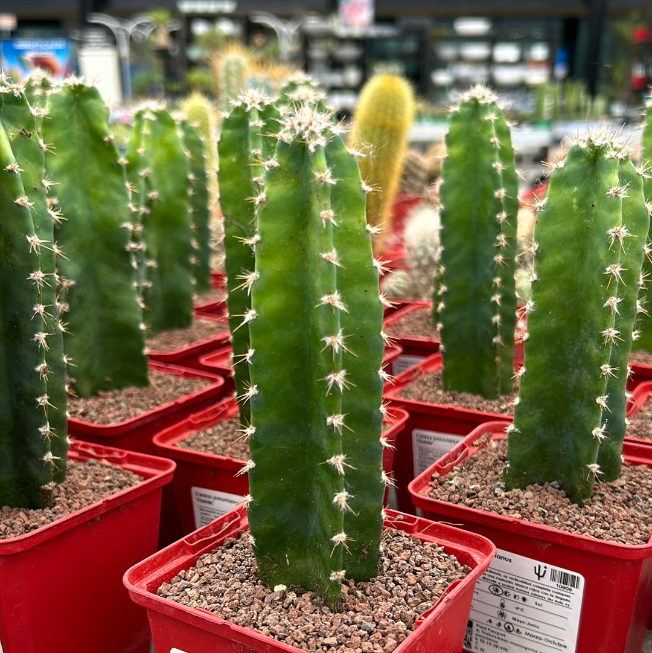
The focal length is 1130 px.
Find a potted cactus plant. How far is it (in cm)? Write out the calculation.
Location: (467, 284)
Endpoints: (405, 506), (493, 95)
Size in the image = sqrt((493 - 405)^2 + (506 - 95)^2) = 420 px
Physical size: about 20.9 cm
Distance from the camera = focal length * physical size / size in the image = 1130 * 20.9 / 420 = 56.2 cm
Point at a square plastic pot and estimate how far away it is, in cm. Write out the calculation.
Location: (220, 472)
Endpoints: (175, 476), (400, 433)
Size in the image = sqrt((400 - 175)^2 + (476 - 433)^2) = 229 px
Physical size: about 10.5 cm
Distance from the camera = focal length * physical size / size in the image = 1130 * 10.5 / 229 = 51.8 cm
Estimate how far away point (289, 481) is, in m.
0.42
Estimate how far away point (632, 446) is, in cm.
50.6
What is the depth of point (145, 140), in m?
0.66
